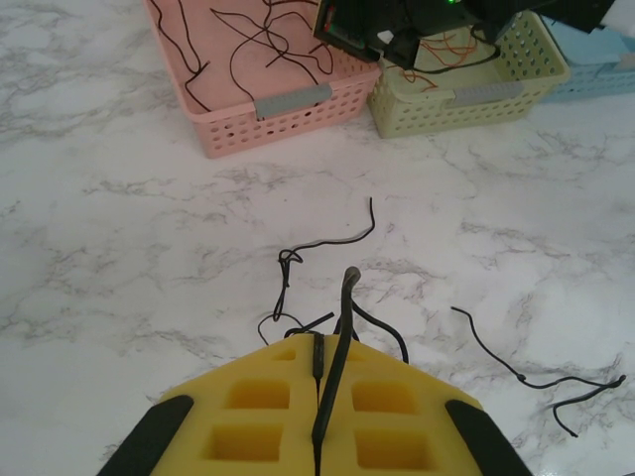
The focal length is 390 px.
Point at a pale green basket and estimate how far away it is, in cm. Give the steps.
Pixel: (494, 91)
Edges: (374, 115), (558, 52)
Apparent size = √((558 − 374)² + (115 − 52)²) = 194 px
True size ≈ 21.5 cm
Depth = focal length × true size / apparent size = 390 × 21.5 / 194 = 43.2 cm
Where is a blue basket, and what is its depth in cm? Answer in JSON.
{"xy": [600, 57], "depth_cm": 43.4}
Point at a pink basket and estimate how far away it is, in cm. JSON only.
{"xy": [290, 106], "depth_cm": 37.8}
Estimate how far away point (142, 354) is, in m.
0.357
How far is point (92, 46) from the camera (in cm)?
49.1
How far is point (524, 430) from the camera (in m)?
0.356
